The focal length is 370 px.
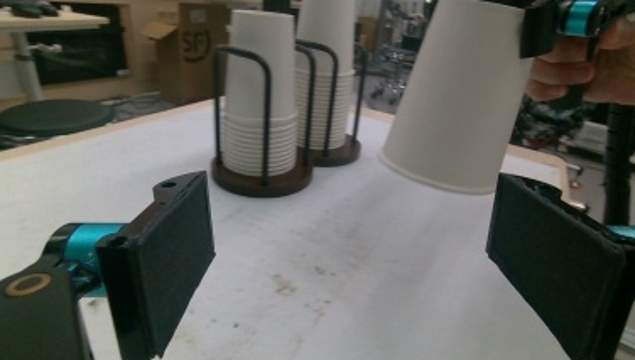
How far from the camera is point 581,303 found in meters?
0.063

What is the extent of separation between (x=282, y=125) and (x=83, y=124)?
0.955 meters

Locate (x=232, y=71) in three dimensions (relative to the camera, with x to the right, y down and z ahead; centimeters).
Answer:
(-7.8, -9.8, 33.6)

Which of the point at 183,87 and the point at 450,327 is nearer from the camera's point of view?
the point at 450,327

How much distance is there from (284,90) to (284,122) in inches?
1.16

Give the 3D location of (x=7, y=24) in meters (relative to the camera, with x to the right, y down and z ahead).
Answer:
(-0.976, -0.489, 1.160)

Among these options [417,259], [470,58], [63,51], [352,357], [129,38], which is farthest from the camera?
[129,38]

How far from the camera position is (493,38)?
17.4 cm

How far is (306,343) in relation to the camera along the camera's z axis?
0.210 m

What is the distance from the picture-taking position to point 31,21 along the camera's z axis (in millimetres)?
1230

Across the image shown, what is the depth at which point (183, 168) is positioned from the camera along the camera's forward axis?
39.2 centimetres

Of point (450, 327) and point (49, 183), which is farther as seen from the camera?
point (49, 183)

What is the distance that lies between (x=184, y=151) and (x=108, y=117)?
2.869 feet

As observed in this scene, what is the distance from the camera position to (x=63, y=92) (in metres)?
2.391

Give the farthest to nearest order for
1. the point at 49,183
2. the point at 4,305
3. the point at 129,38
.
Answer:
the point at 129,38 > the point at 49,183 > the point at 4,305

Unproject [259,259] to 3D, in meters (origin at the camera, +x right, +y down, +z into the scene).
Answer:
(-0.044, 0.059, 0.273)

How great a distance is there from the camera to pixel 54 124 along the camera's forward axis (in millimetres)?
1032

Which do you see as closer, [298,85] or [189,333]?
[189,333]

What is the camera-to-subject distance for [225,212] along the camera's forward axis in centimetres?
32.5

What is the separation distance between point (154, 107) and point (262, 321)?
2657 millimetres

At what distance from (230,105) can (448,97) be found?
0.220 m

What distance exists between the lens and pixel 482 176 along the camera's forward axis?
0.195 meters
